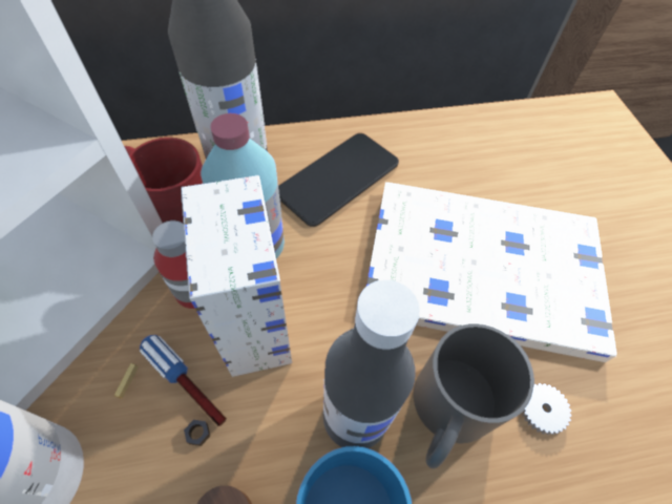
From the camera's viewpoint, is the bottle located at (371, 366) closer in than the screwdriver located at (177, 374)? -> Yes
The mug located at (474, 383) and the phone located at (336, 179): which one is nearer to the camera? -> Looks like the mug.
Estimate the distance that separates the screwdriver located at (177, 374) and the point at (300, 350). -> Best guess: 4.6 inches.
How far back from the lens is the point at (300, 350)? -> About 17.4 inches from the camera.
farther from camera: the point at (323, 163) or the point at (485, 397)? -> The farther one is the point at (323, 163).
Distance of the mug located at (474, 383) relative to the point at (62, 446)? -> Just about 14.1 inches.
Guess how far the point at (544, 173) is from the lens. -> It's about 22.9 inches away.
